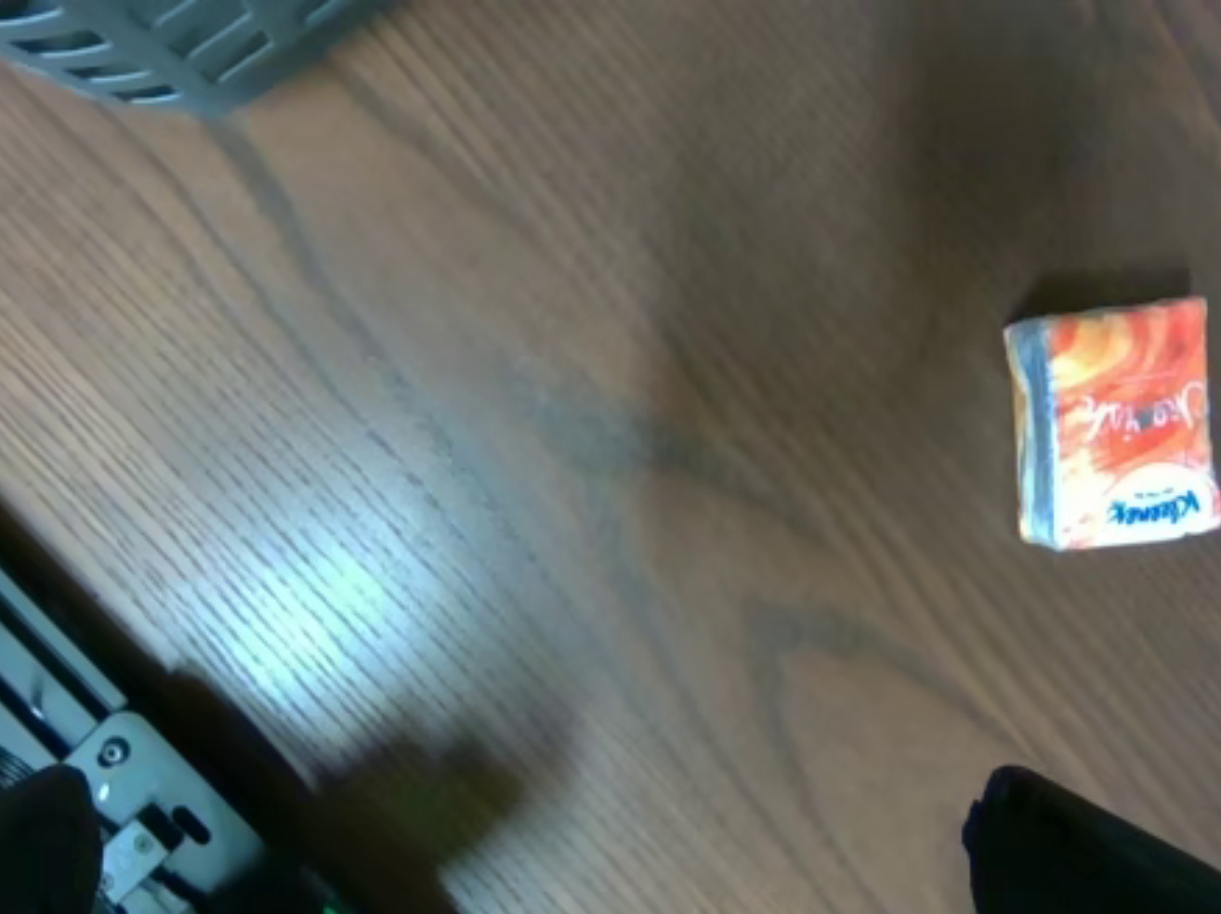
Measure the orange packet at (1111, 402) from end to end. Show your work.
True size ≈ 7.0 cm
Endpoints: (1104, 314), (1124, 542)
Apparent size = √((1124 − 1104)² + (542 − 314)²) = 229 px
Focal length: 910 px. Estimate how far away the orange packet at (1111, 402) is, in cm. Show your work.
Depth = focal length × true size ÷ apparent size = 910 × 7.0 ÷ 229 = 27.8 cm
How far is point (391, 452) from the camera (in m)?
0.315
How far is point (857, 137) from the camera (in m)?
0.300
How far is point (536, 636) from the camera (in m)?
0.317
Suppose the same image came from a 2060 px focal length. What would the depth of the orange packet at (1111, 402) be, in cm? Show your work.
Depth = focal length × true size ÷ apparent size = 2060 × 7.0 ÷ 229 = 63.0 cm
